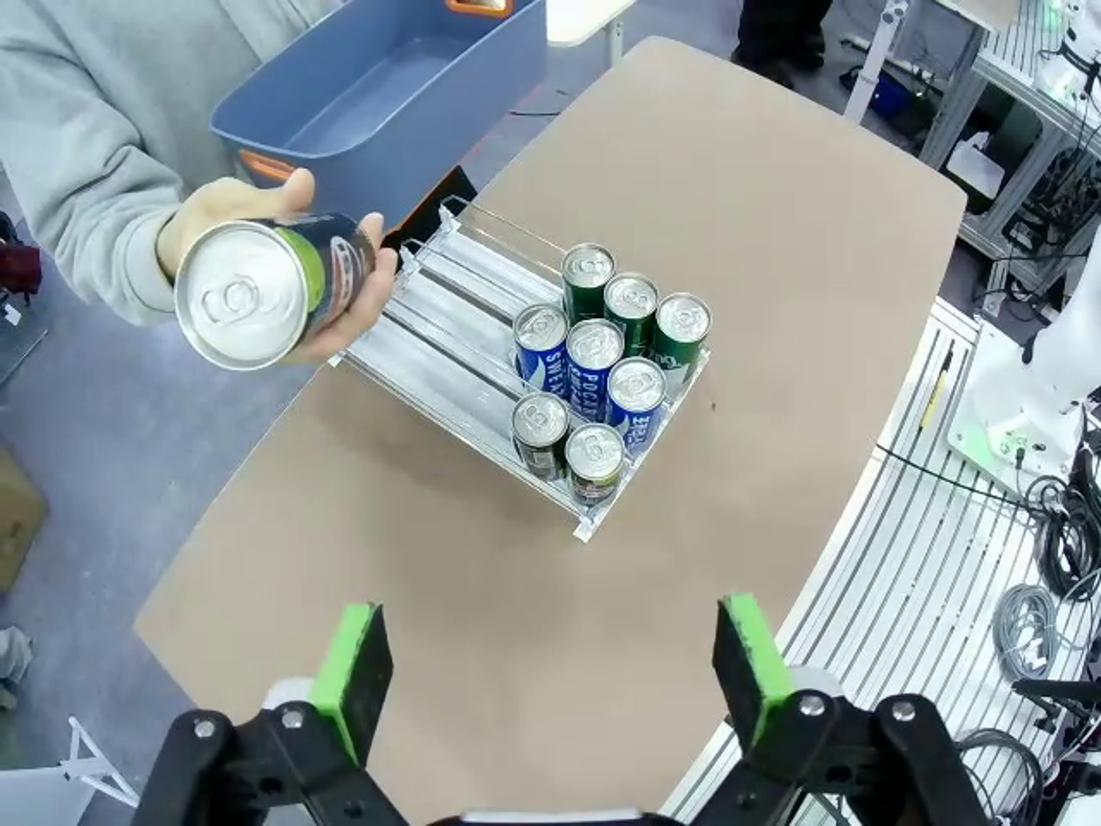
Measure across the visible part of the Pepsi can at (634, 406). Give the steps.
Real size ≈ 4.7 cm
Edge pixels: (608, 405), (661, 408)
Size in the image = √((661 - 608)² + (408 - 405)²) = 53 px
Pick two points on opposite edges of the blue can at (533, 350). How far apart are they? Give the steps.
Real size ≈ 4.4 cm
Edge pixels: (516, 350), (564, 352)
Size in the image = √((564 - 516)² + (352 - 350)²) = 48 px
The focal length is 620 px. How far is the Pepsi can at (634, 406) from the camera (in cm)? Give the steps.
Distance = focal length × real size / size in the image = 620 × 4.7 / 53 = 55.0 cm
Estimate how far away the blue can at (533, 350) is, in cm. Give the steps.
Distance = focal length × real size / size in the image = 620 × 4.4 / 48 = 56.8 cm
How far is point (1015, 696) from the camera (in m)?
0.639
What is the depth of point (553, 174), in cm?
80.0
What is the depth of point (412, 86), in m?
0.568
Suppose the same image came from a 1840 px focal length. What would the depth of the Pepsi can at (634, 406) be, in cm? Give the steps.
Distance = focal length × real size / size in the image = 1840 × 4.7 / 53 = 163.2 cm
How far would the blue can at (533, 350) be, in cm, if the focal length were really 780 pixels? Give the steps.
Distance = focal length × real size / size in the image = 780 × 4.4 / 48 = 71.5 cm
